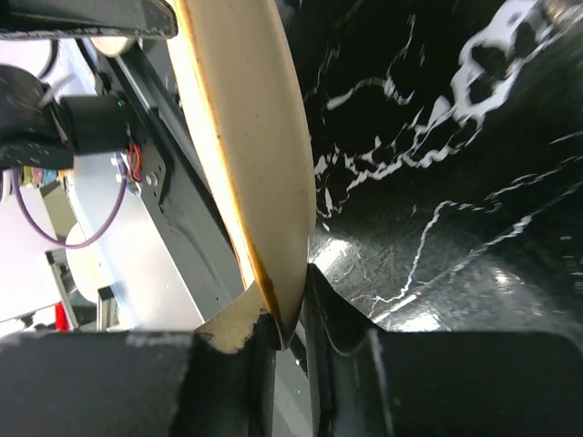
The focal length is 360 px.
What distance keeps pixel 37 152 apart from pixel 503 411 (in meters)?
0.399

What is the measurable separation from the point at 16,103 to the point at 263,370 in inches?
14.00

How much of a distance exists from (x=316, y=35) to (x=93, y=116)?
0.276m

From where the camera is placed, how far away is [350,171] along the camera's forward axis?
0.625ft

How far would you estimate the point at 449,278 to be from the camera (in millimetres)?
162

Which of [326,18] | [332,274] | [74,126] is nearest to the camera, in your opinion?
[326,18]

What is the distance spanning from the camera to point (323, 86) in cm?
19.0

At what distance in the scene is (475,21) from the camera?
129 millimetres

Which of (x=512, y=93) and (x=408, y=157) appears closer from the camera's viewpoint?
(x=512, y=93)

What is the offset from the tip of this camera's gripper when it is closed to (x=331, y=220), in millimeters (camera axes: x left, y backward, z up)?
(-23, -61, 20)

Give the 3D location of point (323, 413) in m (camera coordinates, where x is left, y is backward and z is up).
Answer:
(-0.005, -0.064, -0.035)

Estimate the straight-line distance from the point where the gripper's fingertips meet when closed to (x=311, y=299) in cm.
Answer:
4.8

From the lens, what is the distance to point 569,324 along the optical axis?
130mm

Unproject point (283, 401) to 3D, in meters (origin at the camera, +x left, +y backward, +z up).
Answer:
(0.010, -0.298, -0.151)

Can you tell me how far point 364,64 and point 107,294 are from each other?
745mm

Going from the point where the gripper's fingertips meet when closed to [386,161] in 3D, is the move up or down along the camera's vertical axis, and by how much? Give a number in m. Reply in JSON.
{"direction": "up", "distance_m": 0.049}

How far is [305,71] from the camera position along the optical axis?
19.7cm

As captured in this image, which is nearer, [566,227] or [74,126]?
[566,227]

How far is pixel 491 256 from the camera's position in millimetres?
145

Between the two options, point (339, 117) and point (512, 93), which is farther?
point (339, 117)

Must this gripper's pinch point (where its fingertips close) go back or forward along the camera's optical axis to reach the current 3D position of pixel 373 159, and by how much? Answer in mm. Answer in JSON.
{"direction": "forward", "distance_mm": 28}

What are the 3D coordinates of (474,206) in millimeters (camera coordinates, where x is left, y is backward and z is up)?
(-74, -146, 7)

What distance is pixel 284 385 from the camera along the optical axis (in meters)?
0.291

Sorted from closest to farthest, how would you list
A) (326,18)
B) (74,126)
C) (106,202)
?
(326,18) → (74,126) → (106,202)

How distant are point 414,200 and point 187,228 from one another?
0.258 metres

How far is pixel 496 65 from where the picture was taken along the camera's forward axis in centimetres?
12.7

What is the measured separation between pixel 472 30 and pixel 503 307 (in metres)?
0.109
